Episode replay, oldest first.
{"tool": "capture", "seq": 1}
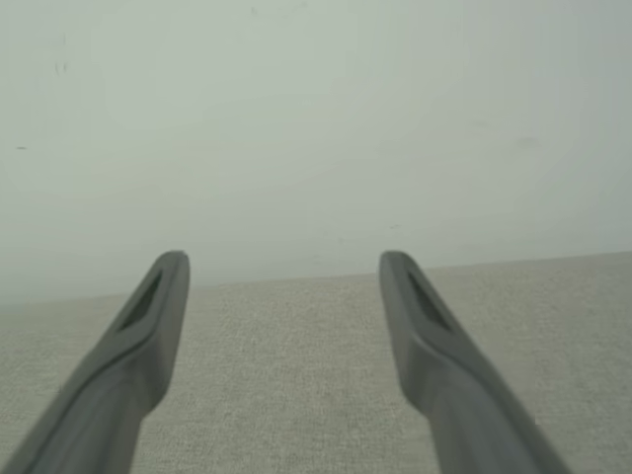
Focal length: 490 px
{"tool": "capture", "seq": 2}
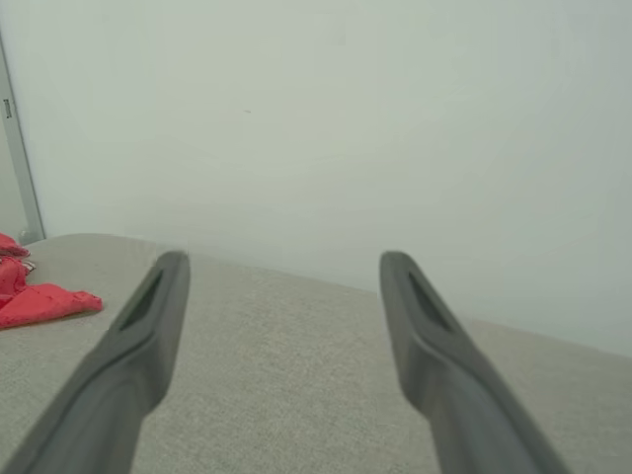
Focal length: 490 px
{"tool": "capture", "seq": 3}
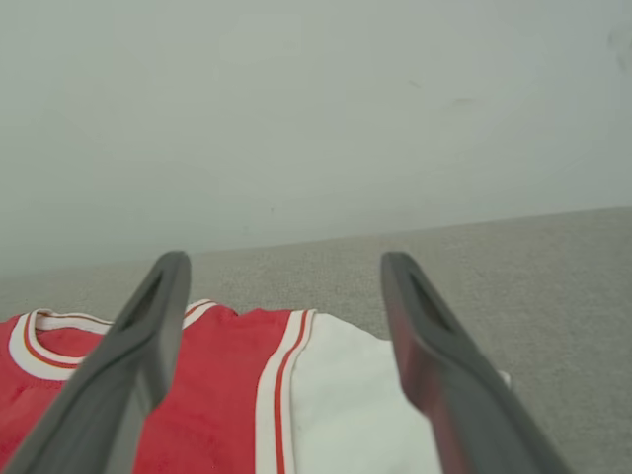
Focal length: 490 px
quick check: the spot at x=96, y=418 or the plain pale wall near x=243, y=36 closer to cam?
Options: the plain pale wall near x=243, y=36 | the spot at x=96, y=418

the spot at x=96, y=418

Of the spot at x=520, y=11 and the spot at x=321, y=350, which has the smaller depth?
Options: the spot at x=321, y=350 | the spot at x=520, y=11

the spot at x=321, y=350

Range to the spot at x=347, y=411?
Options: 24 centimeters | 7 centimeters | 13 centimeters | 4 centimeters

24 centimeters

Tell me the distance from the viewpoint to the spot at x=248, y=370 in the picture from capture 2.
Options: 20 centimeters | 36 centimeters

36 centimeters

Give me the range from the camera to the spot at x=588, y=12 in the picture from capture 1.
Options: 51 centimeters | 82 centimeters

51 centimeters

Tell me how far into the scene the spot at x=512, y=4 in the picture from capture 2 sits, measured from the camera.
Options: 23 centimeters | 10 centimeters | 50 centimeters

50 centimeters

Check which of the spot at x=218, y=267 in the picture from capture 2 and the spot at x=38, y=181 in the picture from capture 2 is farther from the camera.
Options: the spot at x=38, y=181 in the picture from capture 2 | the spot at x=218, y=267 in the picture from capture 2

the spot at x=38, y=181 in the picture from capture 2

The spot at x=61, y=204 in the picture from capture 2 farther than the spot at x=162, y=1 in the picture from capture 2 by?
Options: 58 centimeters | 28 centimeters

28 centimeters

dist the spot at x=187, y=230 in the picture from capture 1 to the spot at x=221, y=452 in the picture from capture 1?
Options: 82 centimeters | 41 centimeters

41 centimeters

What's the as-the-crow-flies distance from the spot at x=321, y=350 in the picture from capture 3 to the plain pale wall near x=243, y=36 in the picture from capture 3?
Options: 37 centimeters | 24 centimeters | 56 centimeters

37 centimeters

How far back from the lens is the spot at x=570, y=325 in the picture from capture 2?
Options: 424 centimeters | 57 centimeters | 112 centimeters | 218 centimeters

57 centimeters

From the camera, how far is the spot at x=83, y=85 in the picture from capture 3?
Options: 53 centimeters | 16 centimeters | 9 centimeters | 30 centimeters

53 centimeters

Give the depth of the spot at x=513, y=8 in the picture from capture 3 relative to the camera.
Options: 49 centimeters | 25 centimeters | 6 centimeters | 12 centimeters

49 centimeters

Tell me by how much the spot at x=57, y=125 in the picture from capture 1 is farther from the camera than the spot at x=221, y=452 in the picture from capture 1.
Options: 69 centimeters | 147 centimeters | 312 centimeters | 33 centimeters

33 centimeters

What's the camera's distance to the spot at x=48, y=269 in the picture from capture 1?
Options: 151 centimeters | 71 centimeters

71 centimeters

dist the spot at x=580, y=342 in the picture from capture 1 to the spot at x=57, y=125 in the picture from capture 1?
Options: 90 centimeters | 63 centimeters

63 centimeters

